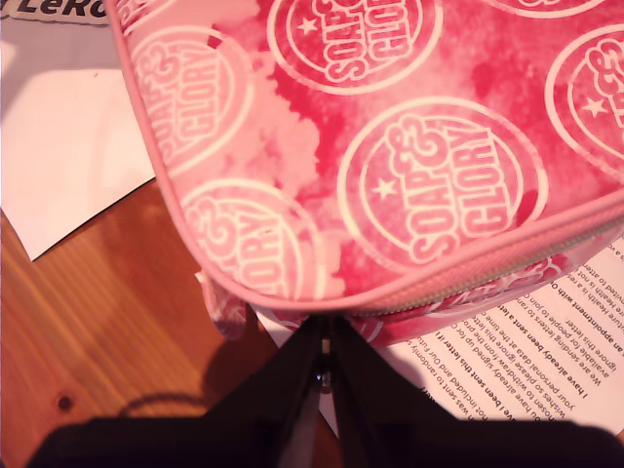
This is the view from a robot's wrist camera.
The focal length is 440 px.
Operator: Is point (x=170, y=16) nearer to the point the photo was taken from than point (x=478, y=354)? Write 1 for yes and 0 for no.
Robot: 1
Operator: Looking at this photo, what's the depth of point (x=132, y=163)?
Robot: 0.243 meters
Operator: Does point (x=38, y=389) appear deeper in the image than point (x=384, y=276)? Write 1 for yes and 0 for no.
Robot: 1
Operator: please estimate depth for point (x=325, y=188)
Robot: 0.121 meters
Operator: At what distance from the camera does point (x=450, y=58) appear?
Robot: 0.130 meters
